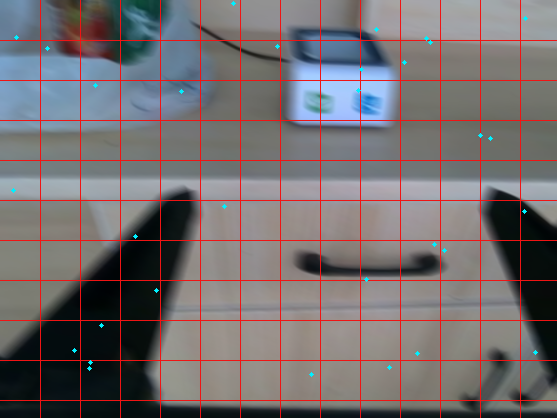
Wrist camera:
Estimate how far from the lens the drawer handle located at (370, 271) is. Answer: About 12.6 inches.
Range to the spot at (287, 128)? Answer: The depth is 13.8 inches.
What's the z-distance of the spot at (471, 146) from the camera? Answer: 13.1 inches.
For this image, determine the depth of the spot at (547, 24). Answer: It's 27.1 inches away.
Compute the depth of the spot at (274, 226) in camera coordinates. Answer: Roughly 12.2 inches.
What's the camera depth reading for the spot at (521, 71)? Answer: I'd say 21.0 inches.
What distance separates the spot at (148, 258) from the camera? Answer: Around 3.7 inches.
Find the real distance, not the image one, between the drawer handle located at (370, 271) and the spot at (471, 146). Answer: About 5.9 inches, straight-line.
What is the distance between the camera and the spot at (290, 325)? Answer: Maybe 15.3 inches.
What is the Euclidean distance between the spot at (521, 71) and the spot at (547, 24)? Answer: roughly 10.6 inches
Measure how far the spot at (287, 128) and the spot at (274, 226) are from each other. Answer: 3.9 inches
